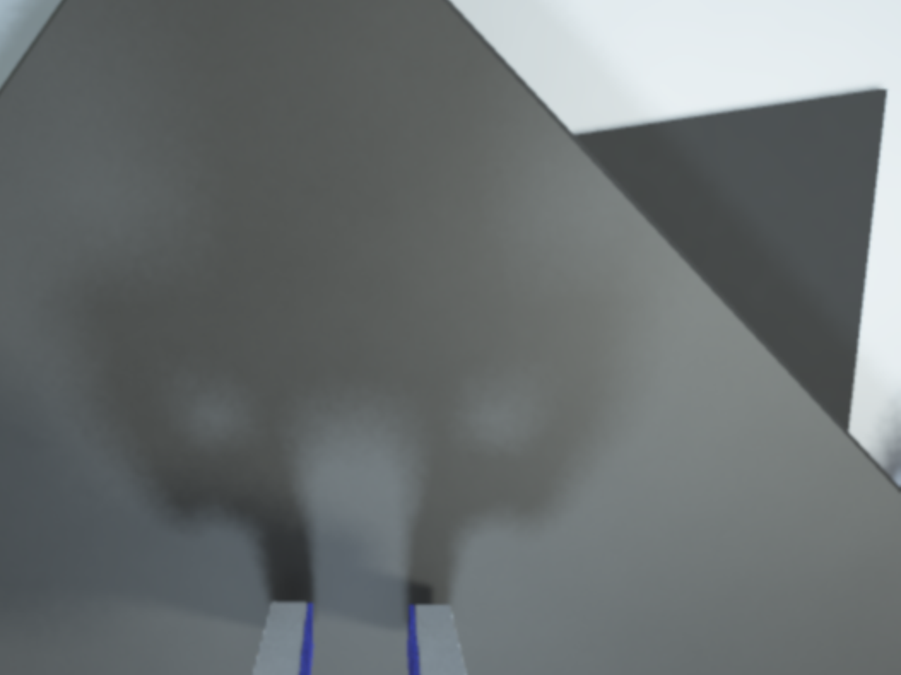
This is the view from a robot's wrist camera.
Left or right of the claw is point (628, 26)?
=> Right.
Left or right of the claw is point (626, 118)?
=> Right.
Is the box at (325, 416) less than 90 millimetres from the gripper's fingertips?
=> Yep.
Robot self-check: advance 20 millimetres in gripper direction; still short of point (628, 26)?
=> Yep.
